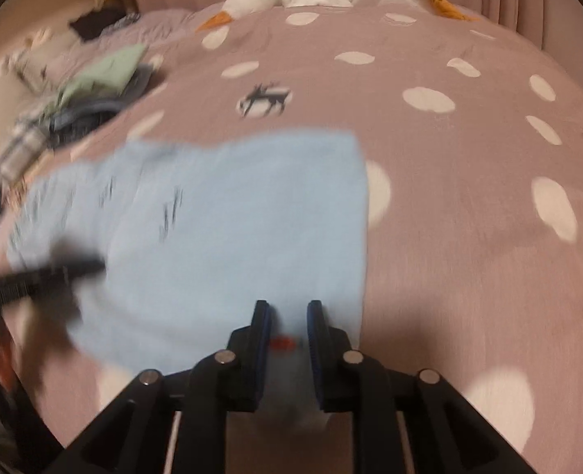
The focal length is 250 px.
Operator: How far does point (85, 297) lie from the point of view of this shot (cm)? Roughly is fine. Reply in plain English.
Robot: Measured from the camera, point (85, 297) is 15 centimetres away.
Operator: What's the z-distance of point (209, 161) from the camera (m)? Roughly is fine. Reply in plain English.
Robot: Point (209, 161) appears at a camera distance of 0.19 metres.
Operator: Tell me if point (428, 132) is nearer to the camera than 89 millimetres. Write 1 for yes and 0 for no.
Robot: 0
